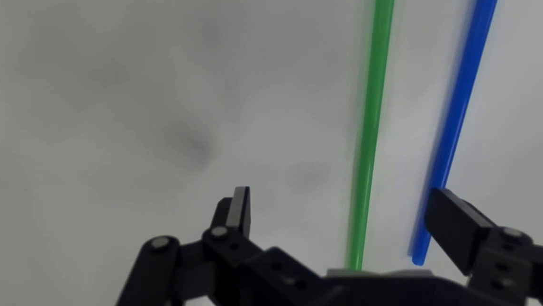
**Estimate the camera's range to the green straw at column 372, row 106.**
approximately 167 millimetres

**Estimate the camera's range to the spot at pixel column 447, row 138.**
approximately 180 millimetres

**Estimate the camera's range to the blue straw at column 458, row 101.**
approximately 170 millimetres

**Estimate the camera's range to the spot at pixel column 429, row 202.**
approximately 158 millimetres

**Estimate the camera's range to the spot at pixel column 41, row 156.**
approximately 164 millimetres

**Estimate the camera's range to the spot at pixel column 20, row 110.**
approximately 153 millimetres

